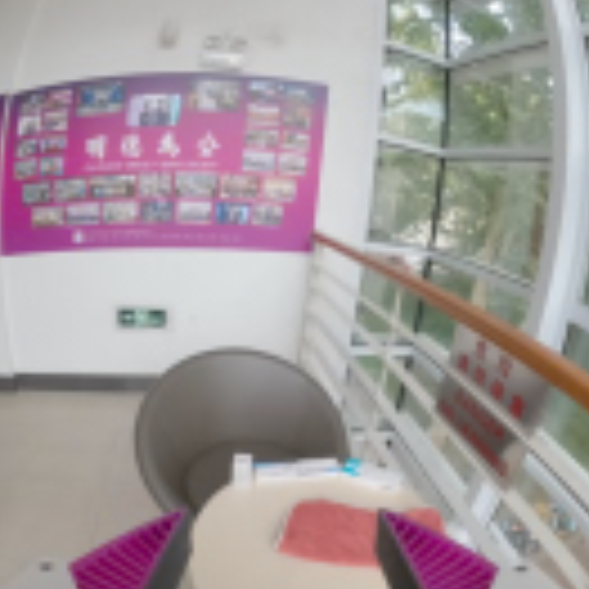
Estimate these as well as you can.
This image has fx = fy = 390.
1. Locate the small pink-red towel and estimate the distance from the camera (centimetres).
(330, 532), 71 cm
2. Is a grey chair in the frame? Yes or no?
yes
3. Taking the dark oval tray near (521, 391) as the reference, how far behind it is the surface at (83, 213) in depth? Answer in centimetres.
not in frame
